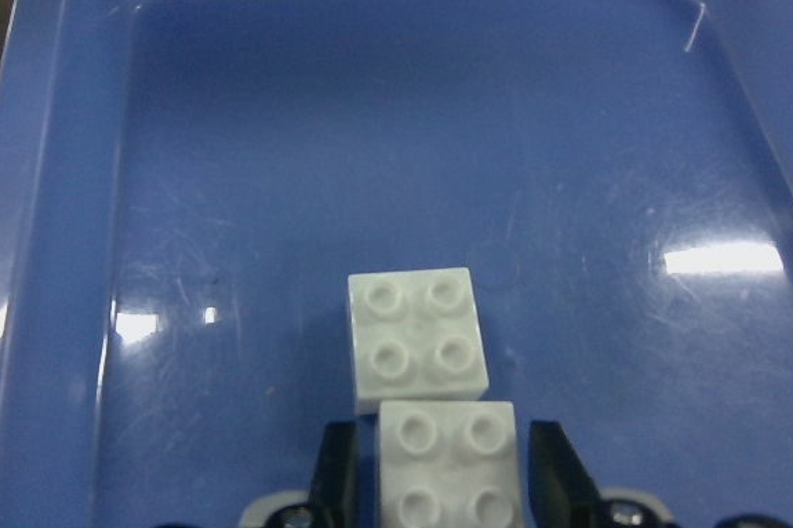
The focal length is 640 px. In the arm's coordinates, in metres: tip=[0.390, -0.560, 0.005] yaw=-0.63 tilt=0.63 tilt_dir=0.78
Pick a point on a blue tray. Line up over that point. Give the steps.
Blue tray: pixel (367, 106)
Spot straight below the gripper: (444, 464)
Gap right in the picture ≈ -0.019 m
Gap up in the picture ≈ 0.113 m
Picture right, in the arm's axes = (cos(yaw), sin(yaw)) = (cos(-0.63), sin(-0.63)) = (0.808, -0.589)
Picture up, in the arm's axes = (-sin(yaw), cos(yaw)) = (0.589, 0.808)
Move = gap right × picture right + gap up × picture up = -0.019 × (0.808, -0.589) + 0.113 × (0.589, 0.808) = (0.051, 0.102) m
Target = tip + move = (0.390, -0.560) + (0.051, 0.102) = (0.441, -0.458) m
Distance to move = √(0.051² + 0.102²) = 0.114 m
Lined up before the move (within 0.02 m)? 0.114 ≥ 0.02, so no
